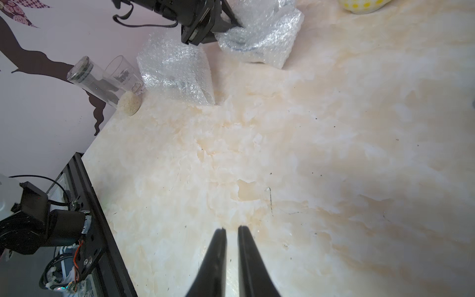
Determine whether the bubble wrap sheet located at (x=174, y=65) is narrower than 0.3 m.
Yes.
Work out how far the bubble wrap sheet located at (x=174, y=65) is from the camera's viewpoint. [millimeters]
347
